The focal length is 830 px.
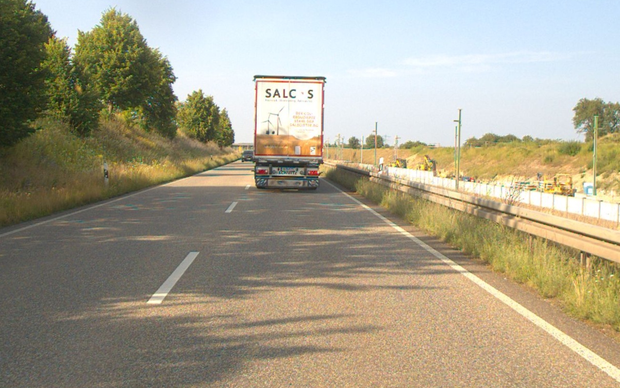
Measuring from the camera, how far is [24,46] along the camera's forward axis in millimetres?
27386

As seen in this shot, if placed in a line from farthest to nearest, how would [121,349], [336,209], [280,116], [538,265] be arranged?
[280,116] > [336,209] > [538,265] > [121,349]

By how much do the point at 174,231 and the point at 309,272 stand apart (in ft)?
18.1

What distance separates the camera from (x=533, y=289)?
950 cm

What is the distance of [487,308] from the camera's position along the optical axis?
830cm

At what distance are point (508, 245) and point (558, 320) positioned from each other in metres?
3.78

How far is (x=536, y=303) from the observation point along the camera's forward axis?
862 centimetres

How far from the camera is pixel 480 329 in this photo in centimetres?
735

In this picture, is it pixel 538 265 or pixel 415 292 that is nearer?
pixel 415 292

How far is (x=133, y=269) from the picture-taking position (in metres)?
10.7

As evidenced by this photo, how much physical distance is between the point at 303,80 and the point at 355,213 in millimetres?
9966

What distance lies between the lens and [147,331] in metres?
7.02

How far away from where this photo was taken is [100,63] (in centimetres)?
5788

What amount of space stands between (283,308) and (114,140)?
4263 cm

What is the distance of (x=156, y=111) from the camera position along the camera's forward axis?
7264 cm

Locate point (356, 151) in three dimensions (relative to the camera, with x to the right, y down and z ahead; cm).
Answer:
(234, -204, 4219)

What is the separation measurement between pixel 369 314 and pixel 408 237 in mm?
7147

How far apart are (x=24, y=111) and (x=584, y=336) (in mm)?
24057

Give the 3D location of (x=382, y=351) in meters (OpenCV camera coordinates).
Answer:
(0.56, 1.16, 6.52)

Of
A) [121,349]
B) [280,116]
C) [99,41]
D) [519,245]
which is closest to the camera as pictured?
[121,349]

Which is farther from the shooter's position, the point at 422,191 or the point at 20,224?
the point at 422,191

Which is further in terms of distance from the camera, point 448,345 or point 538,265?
point 538,265

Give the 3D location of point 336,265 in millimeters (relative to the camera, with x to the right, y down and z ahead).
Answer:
(356, 920, 11284)
